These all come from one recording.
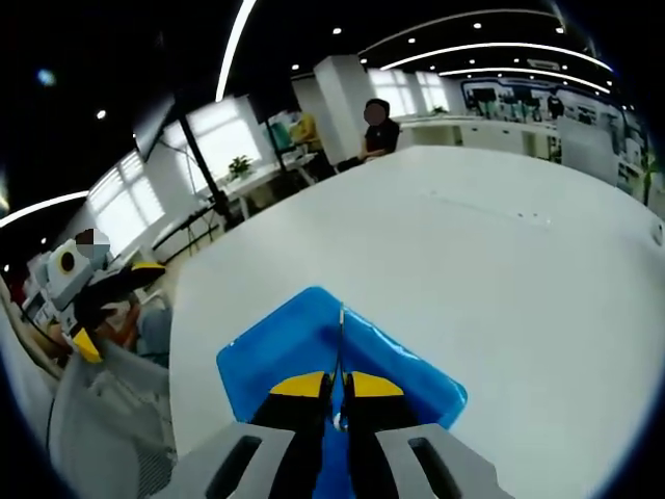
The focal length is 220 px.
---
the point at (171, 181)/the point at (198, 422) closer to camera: point at (198, 422)
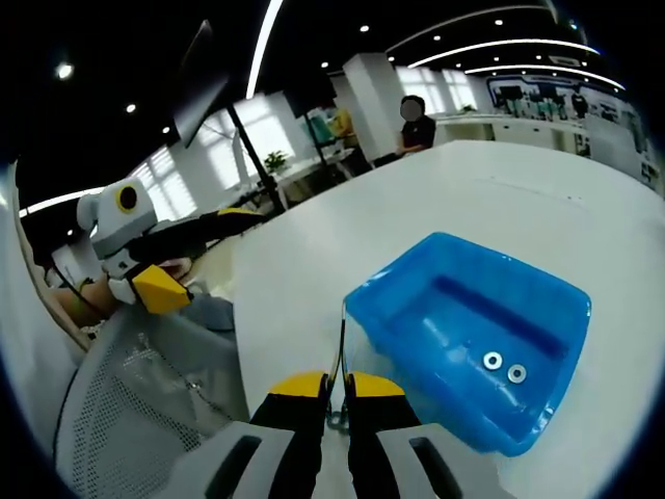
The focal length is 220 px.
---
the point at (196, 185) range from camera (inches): 127.3
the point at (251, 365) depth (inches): 8.6
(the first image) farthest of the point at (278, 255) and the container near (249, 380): point at (278, 255)
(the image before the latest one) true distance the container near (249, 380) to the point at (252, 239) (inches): 16.3
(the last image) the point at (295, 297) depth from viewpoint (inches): 11.7
